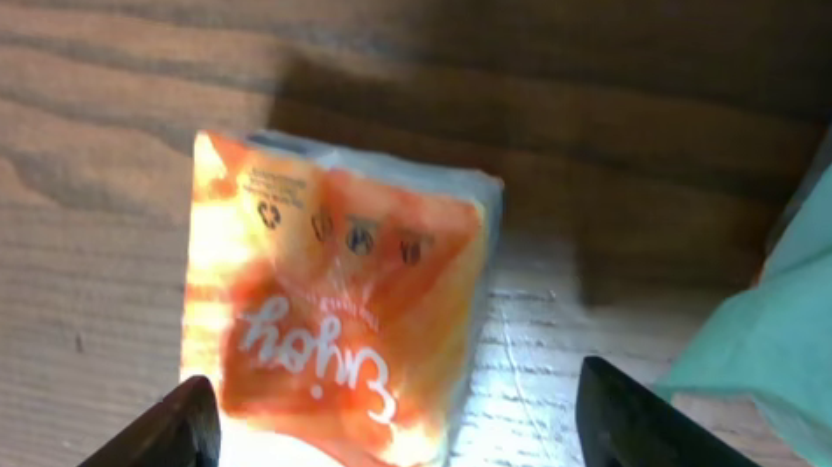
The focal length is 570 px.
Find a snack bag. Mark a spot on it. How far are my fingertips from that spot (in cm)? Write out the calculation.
Where the fingertips would meet: at (380, 419), depth ~ 9.5 cm
Snack bag: at (342, 238), depth ~ 9.2 cm
Forward = object depth - fingertip depth = 9.2 - 9.5 = -0.3 cm
Right of the fingertips ~ -0.6 cm
Down from the fingertips ~ -3.0 cm
Total distance = sqrt(forward**2 + right**2 + down**2) = sqrt((-0.3)**2 + (-0.6)**2 + (-3.0)**2) = 3.1 cm
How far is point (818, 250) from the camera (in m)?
0.082
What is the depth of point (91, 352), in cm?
14.6
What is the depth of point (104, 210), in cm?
13.7
